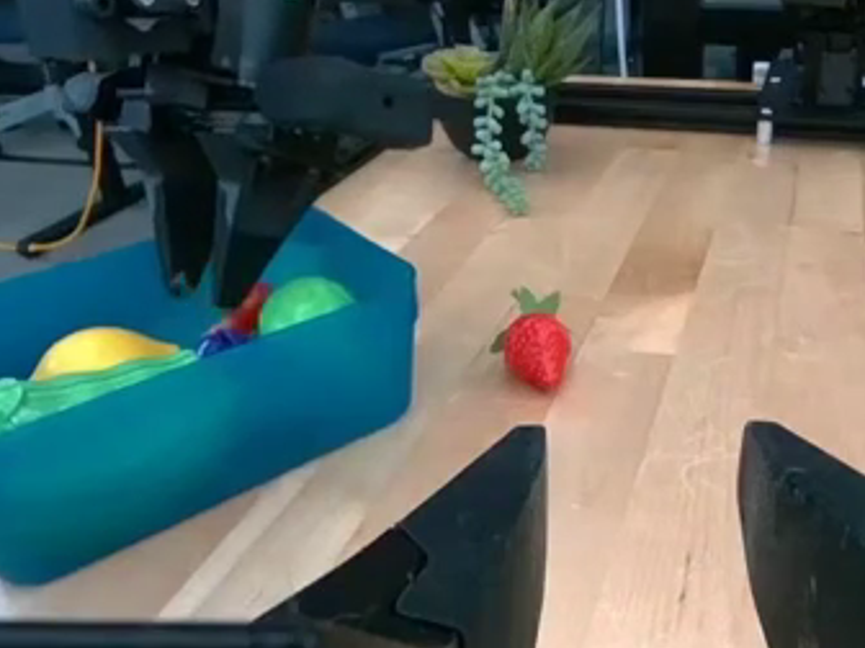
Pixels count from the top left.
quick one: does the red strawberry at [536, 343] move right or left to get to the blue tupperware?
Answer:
Left.
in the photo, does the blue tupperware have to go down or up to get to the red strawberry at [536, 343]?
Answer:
Up.
